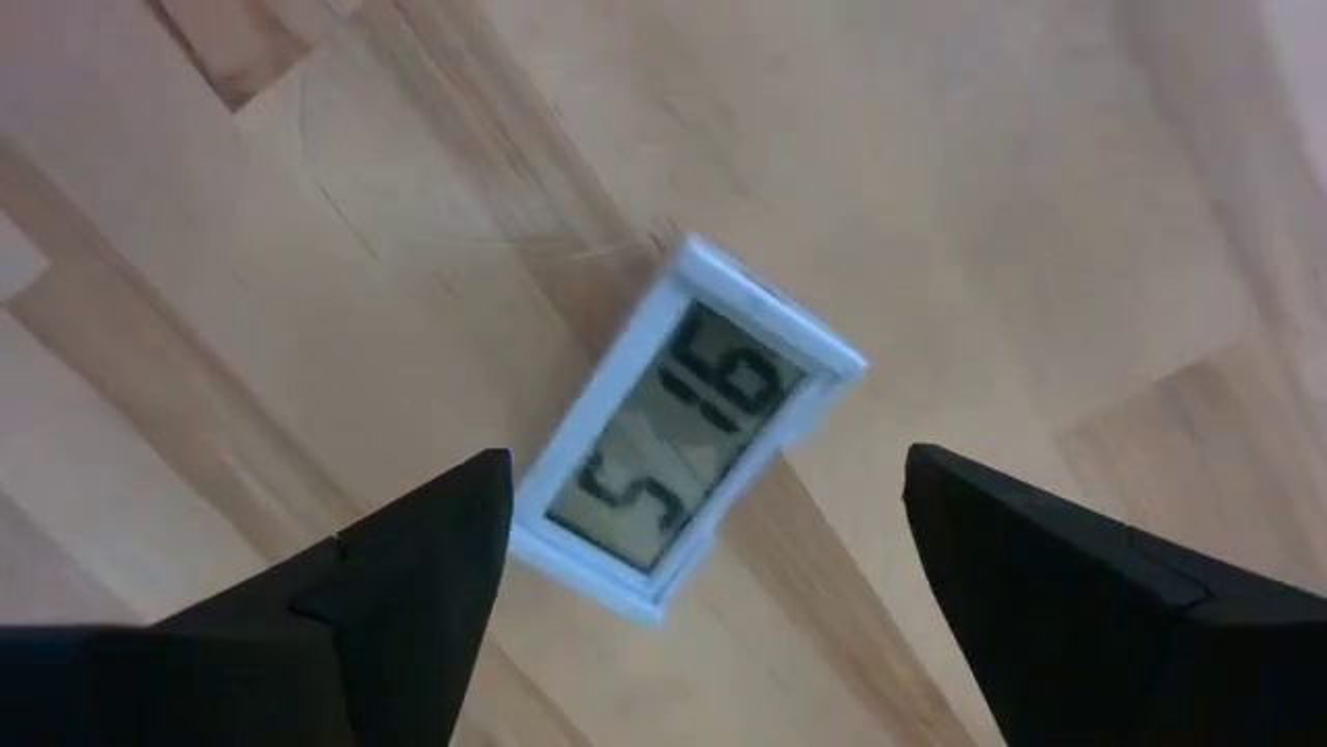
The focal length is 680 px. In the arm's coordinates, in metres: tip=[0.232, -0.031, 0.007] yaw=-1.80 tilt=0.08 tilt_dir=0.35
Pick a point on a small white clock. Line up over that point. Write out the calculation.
Small white clock: at (681, 432)
Where the gripper would land: (722, 455)
Offset right in the image ~ -0.007 m
Offset up in the image ~ 0.004 m
Image right, in the arm's axes = (cos(yaw), sin(yaw)) = (cos(-1.80), sin(-1.80)) = (-0.227, -0.974)
Image up, in the arm's axes = (-sin(yaw), cos(yaw)) = (0.974, -0.227)
Move = offset right * image right + offset up * image up = -0.007 * (-0.227, -0.974) + 0.004 * (0.974, -0.227) = (0.005, 0.006) m
Target = tip + move = (0.232, -0.031) + (0.005, 0.006) = (0.237, -0.025) m
Distance to move = sqrt(0.005**2 + 0.006**2) = 0.008 m
Lined up before the move (within 0.02 m)? 0.008 < 0.02, so yes
